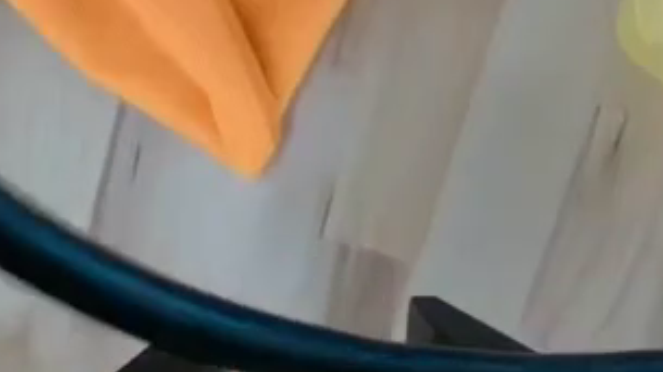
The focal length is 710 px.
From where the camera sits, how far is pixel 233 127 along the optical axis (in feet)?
0.865

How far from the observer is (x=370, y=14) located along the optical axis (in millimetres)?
271

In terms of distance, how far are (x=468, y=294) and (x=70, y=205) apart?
16.3 centimetres

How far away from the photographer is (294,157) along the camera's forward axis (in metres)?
0.276

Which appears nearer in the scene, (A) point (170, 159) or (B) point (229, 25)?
(B) point (229, 25)

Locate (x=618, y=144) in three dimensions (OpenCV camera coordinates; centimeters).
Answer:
(10.4, -1.5, 27.1)

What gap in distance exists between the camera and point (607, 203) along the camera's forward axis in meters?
0.273

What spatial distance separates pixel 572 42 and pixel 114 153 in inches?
7.07

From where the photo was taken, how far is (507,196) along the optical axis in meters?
0.274

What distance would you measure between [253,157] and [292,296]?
58 mm

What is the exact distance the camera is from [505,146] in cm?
27.3

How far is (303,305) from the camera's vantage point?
0.921ft

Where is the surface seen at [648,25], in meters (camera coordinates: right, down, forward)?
(0.112, -0.057, 0.267)

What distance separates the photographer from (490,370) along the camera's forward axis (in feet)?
0.246

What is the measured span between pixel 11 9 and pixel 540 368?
267 millimetres

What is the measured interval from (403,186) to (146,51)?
11.0 cm

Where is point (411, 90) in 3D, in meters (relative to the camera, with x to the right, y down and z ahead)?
(0.029, -0.036, 0.273)

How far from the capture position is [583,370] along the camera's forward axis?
0.075 m

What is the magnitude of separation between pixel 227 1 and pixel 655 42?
155 millimetres

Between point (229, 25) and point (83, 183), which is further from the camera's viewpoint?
point (83, 183)
